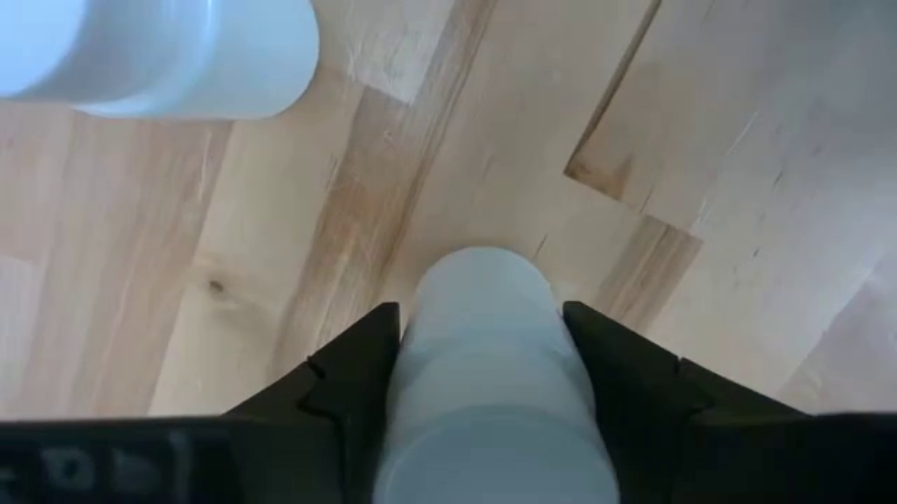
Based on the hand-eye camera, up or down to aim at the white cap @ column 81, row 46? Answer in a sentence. Head up to aim at the white cap @ column 81, row 46.
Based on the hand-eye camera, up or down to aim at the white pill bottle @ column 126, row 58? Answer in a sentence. Head up to aim at the white pill bottle @ column 126, row 58.
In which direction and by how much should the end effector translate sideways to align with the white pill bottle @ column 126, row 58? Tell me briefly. Should be 53 millimetres left.
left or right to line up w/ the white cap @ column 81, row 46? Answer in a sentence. That's left.
